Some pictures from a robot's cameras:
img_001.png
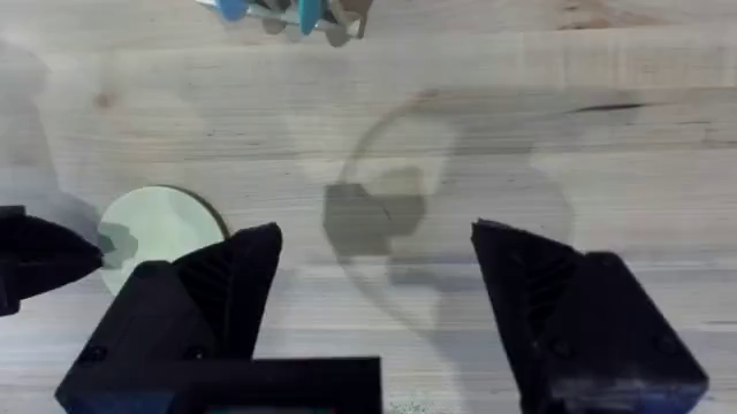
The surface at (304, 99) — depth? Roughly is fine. 0.34 meters from the camera.
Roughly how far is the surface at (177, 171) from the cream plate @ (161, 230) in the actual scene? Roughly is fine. I get 0.05 meters.
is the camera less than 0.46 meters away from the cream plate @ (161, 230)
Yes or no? yes
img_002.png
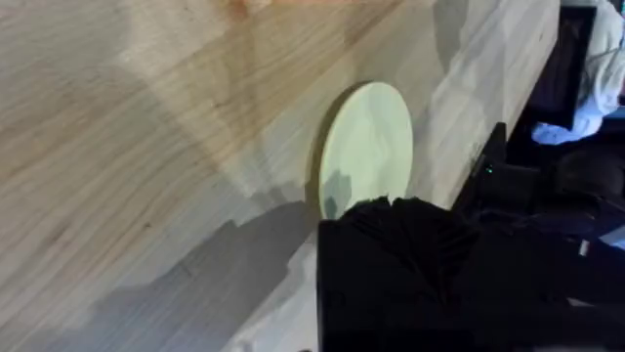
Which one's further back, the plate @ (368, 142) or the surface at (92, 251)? It's the plate @ (368, 142).
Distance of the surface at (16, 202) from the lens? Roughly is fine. 0.11 meters or so.
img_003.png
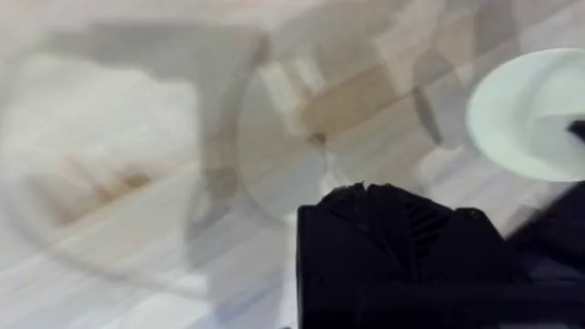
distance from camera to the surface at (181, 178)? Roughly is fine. Looks like 0.29 meters.
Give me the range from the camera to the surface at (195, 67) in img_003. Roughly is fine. Roughly 0.28 meters.
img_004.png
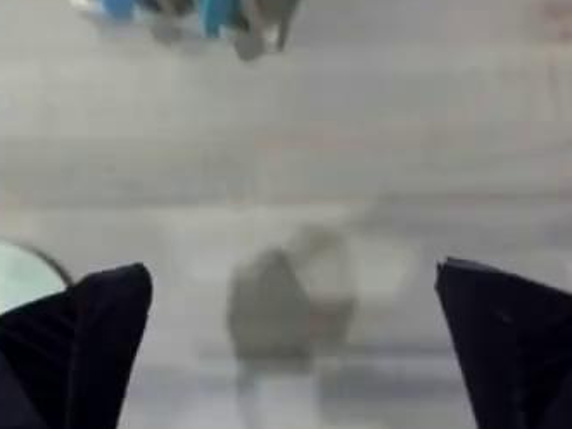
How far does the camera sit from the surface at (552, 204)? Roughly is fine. I'd say 0.35 meters.
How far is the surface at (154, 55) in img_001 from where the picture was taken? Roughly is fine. Estimated at 0.34 meters.
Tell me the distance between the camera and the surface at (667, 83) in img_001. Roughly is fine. Looks like 0.31 meters.
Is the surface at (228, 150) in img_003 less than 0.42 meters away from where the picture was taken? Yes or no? yes
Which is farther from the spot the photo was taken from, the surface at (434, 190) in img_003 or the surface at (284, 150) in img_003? Looks like the surface at (434, 190) in img_003.
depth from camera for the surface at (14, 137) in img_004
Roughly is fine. The depth is 0.38 meters.
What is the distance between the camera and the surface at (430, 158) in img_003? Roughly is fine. Around 0.38 meters.
